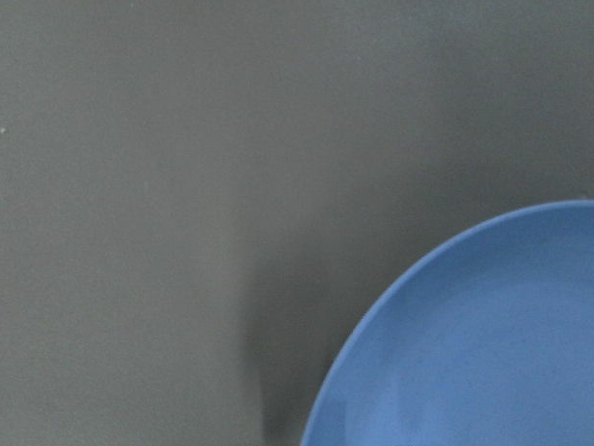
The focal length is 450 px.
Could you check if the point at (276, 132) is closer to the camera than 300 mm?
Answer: yes
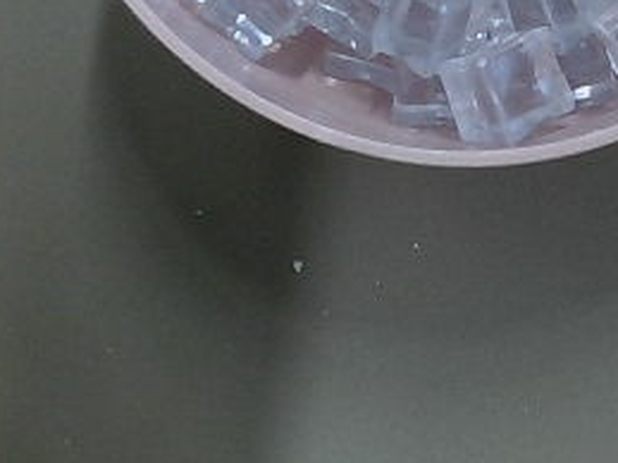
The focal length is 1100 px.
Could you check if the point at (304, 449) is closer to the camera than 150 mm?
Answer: no
